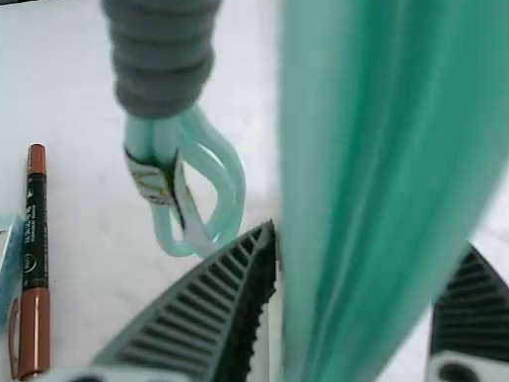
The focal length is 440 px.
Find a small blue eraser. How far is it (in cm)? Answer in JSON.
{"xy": [4, 229], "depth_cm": 23.1}
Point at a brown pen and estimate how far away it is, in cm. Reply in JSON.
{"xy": [33, 362], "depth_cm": 19.2}
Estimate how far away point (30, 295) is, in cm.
21.2
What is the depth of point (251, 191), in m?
0.264
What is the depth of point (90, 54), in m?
0.355
